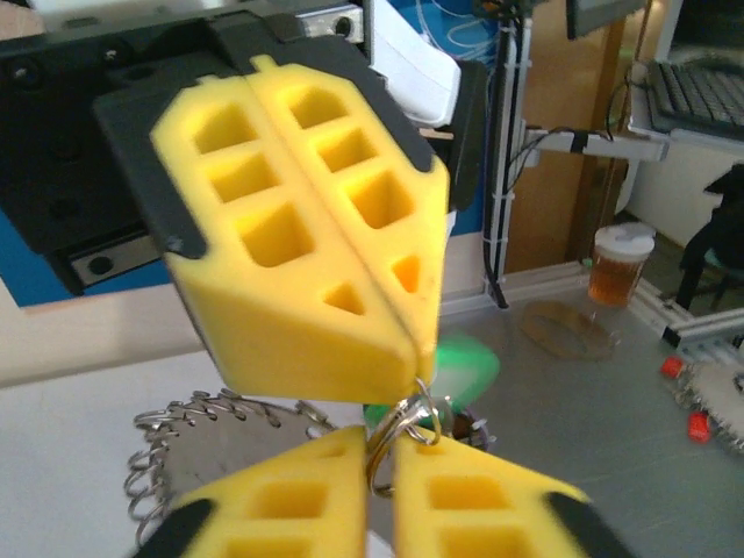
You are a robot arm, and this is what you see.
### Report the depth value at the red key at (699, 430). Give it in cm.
The depth of the red key at (699, 430) is 59.1cm.

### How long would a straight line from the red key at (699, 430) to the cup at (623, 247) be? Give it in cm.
Between the red key at (699, 430) and the cup at (623, 247), the distance is 29.8cm.

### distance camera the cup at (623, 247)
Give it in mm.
The estimated depth of the cup at (623, 247) from the camera is 752mm.

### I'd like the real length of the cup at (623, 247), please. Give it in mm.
The object referred to as the cup at (623, 247) is roughly 145mm long.

